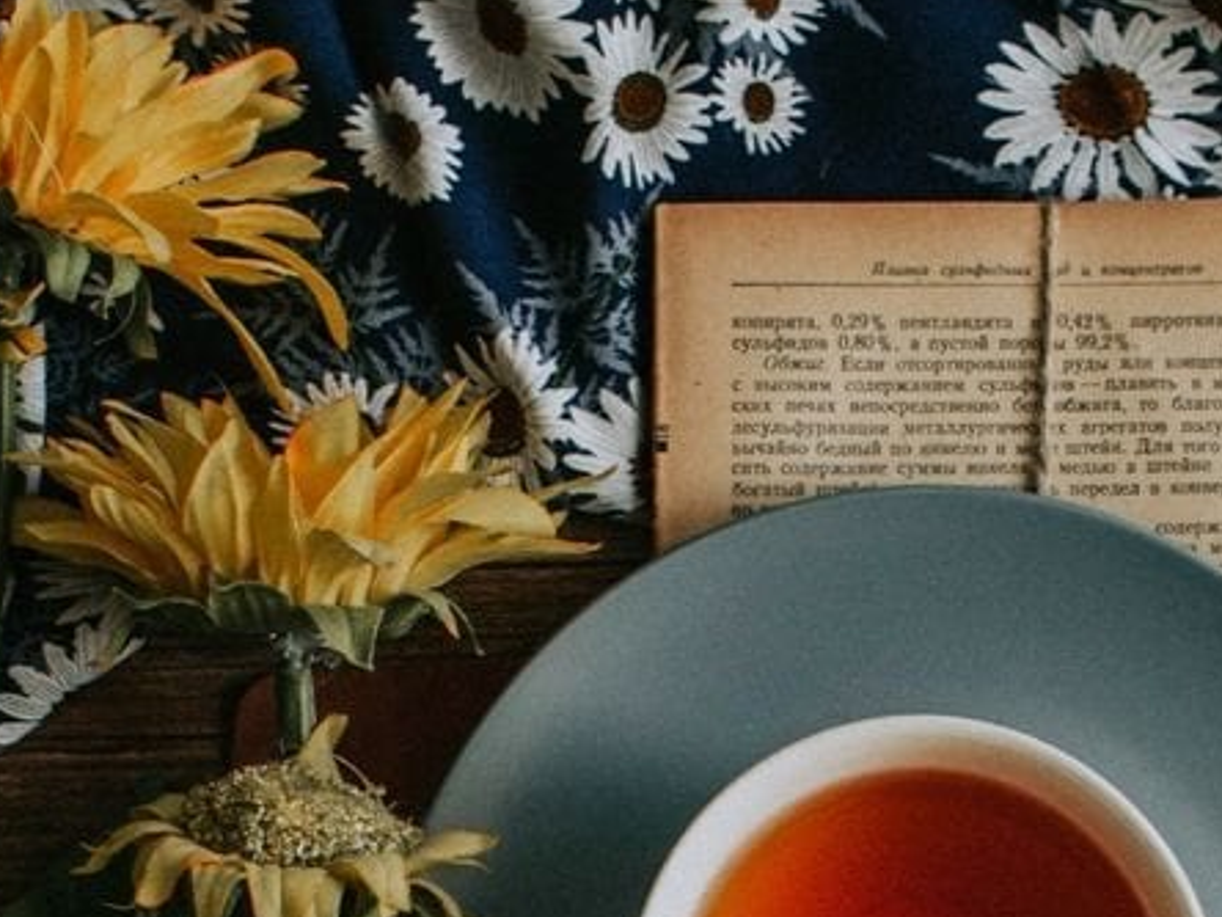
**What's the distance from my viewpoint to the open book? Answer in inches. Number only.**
27.7

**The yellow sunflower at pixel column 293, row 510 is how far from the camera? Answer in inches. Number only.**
24.9

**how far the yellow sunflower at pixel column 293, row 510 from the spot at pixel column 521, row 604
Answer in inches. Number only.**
3.2

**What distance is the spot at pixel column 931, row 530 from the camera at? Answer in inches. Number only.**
26.6

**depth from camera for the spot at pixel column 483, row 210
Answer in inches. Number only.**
27.8

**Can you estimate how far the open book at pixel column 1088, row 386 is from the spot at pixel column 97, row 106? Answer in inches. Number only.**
6.7

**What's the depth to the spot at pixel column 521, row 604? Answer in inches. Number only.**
27.8

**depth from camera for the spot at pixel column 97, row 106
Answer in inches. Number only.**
25.3

